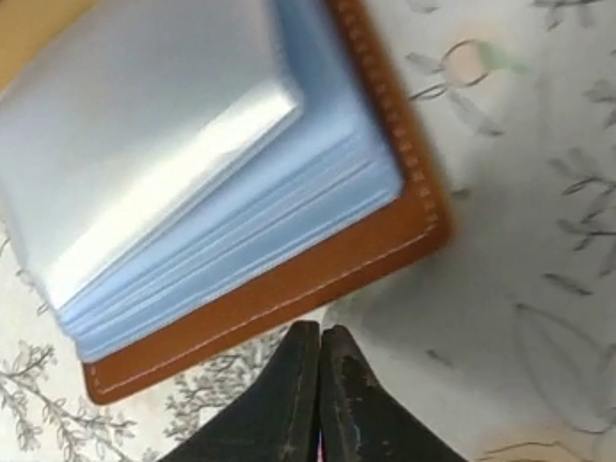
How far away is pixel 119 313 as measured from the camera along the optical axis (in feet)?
0.564

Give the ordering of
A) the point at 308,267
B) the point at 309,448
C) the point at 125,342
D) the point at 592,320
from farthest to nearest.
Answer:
the point at 125,342 > the point at 308,267 > the point at 592,320 > the point at 309,448

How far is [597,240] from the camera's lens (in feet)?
0.419

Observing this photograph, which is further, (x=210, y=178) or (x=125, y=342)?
(x=125, y=342)

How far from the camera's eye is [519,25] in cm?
13.1

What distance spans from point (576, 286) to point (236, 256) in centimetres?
6.5

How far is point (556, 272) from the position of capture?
0.433ft

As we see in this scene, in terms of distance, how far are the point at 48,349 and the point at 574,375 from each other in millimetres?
139

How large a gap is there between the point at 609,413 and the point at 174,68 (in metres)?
0.101

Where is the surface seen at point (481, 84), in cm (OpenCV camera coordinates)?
(3.1, -2.6, 13.6)

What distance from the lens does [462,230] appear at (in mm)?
141

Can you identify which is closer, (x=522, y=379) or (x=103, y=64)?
(x=522, y=379)

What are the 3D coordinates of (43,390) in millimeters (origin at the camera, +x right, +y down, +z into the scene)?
(-72, 44, 211)

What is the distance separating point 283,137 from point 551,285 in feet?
0.177

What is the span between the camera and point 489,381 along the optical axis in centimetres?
14.1

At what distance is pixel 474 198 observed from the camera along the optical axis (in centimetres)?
13.9

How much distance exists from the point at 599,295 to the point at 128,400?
11.8cm

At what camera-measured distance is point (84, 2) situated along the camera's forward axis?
0.573ft

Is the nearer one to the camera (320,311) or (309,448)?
(309,448)

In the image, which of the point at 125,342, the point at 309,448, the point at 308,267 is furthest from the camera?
the point at 125,342

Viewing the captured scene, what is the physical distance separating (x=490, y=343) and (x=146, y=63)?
0.283 feet

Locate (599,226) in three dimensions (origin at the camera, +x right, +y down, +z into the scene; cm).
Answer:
(4.9, -0.1, 12.7)

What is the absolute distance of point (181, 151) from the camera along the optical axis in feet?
0.476
